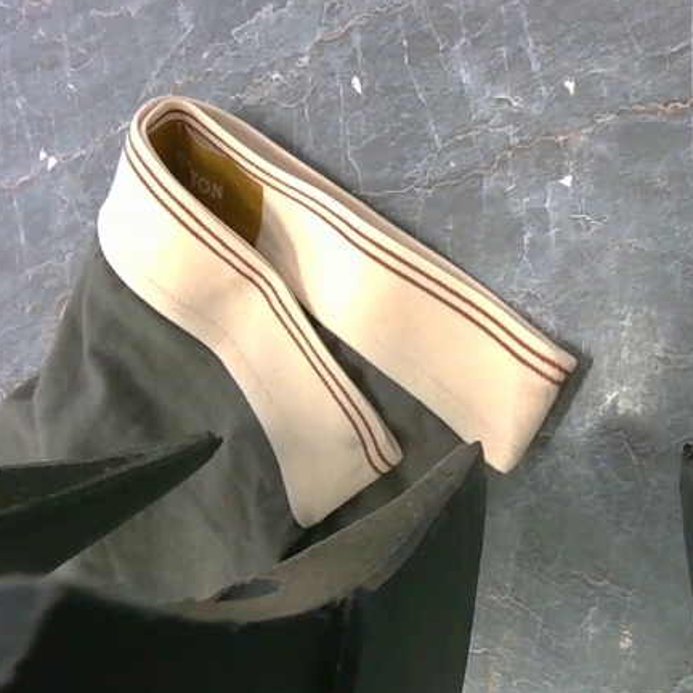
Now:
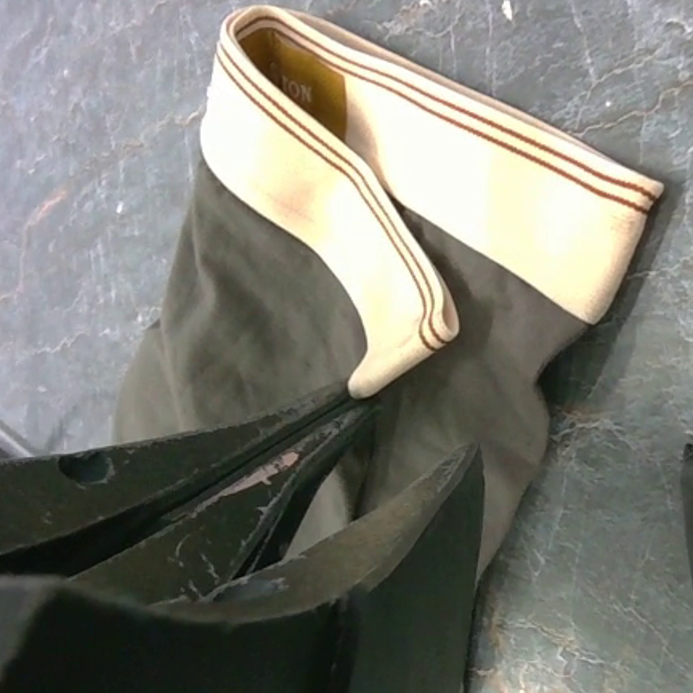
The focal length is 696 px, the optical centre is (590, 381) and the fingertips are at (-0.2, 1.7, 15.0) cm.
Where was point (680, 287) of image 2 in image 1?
[525, 313]
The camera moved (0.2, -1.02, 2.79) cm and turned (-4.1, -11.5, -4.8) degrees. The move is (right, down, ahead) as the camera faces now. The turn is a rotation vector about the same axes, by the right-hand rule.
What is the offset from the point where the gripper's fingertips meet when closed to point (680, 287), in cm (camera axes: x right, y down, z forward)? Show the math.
Same point in image 1: (525, 313)
Lens distortion: small
Corrected for the turn = (525, 313) rotated by (4.1, 11.5, 4.8) degrees = (673, 263)
Parallax in y = 263 − 287 = -24 px
Pixels from centre = 263 − 381 = -118 px
Depth = (focal length × move down − pixels from centre × move ahead) ÷ parallax = (696 × (-1.02) − (-118) × 2.79) ÷ (-24) = (-709.92 − (-329.22)) ÷ (-24) = -380.7 ÷ (-24) = 15.9 cm
Right of the camera = (x − centre x) × depth ÷ focal length = (680 − 590) × 15.9 ÷ 696 = 2.1 cm
Down from the camera = (y − centre y) × depth ÷ focal length = (287 − 381) × 15.9 ÷ 696 = -2.1 cm
From the fingertips = (right, down, depth) − fingertips = (2.1, -2.1, 15.9) − (-0.2, 1.7, 15.0) = (2.3, -3.8, 0.9) cm
Between the fingers? no
